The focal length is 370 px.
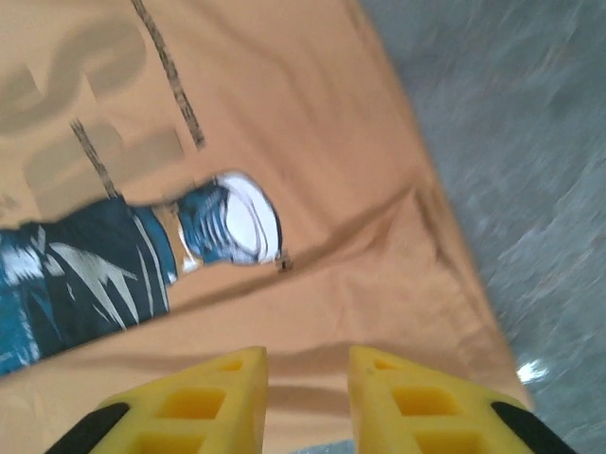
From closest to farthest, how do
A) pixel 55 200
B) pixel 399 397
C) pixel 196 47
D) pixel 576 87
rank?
pixel 399 397
pixel 576 87
pixel 196 47
pixel 55 200

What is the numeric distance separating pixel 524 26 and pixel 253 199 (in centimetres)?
14.8

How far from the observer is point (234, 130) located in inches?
7.51

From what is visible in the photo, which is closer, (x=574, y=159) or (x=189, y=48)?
(x=574, y=159)

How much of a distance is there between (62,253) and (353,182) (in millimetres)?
175

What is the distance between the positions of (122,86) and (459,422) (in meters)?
0.217

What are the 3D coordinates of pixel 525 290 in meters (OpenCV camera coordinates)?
(0.102, 0.031, 0.172)

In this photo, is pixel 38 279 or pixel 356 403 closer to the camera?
pixel 356 403

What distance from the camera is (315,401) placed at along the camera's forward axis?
195 millimetres

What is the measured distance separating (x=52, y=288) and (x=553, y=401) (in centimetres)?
27.7

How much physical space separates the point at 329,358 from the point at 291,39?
0.535 feet

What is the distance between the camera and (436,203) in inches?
6.92

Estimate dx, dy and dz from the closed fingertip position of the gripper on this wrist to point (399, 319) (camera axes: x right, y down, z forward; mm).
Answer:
(46, 12, 91)

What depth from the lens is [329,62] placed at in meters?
0.179

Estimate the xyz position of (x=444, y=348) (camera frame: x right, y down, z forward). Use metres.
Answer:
(0.068, 0.061, 0.181)

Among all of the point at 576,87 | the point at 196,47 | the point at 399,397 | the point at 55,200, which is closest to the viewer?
the point at 399,397

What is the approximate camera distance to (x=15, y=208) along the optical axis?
22.0 centimetres

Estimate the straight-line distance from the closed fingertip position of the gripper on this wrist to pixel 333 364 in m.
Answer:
0.107

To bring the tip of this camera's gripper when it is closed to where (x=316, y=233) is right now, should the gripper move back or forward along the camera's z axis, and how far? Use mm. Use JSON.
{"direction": "forward", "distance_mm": 94}

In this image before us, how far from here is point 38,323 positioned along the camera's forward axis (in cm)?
22.4

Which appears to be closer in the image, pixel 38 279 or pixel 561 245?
pixel 561 245

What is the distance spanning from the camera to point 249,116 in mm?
189

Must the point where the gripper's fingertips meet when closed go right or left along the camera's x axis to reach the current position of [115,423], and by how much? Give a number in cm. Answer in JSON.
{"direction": "left", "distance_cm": 3.1}

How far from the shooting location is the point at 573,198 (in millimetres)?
165

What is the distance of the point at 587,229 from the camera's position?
0.542ft

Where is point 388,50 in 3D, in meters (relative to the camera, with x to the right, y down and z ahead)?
(0.039, -0.082, 0.174)

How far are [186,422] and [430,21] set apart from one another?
0.184 meters
